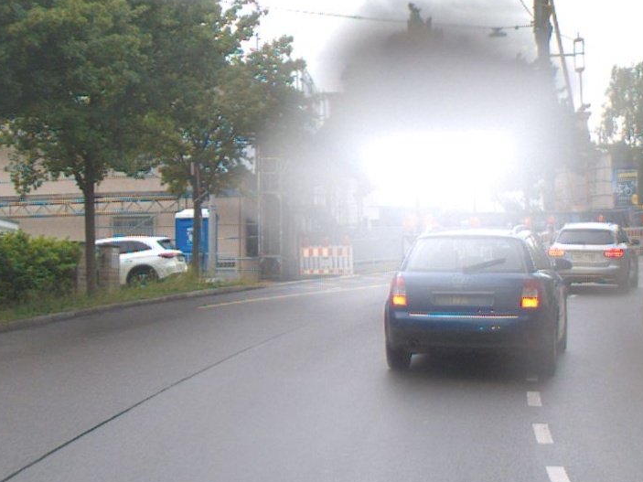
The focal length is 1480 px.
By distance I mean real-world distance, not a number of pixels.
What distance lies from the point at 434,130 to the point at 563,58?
19.0m

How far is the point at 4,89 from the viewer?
2086 centimetres

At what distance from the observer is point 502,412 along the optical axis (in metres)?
12.2

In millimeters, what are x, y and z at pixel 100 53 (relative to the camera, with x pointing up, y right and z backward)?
(2631, -3260, -21614)

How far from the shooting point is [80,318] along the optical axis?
2449cm

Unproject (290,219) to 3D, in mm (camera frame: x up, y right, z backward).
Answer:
(821, -1224, -58411)

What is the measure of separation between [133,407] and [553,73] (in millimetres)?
51940

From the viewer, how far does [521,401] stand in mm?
12844

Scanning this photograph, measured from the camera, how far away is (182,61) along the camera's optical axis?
2883 centimetres

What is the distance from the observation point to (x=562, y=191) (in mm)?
66026

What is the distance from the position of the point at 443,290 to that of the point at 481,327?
49 centimetres

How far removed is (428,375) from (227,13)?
21.0 m

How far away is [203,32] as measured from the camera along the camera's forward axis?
28.7m

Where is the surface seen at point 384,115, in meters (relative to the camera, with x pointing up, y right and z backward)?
(4.18, 2.20, -51.74)

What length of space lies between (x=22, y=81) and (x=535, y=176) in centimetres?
4248

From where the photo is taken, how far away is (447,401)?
13164 millimetres

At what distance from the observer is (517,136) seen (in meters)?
57.1

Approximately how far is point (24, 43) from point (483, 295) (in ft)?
29.2
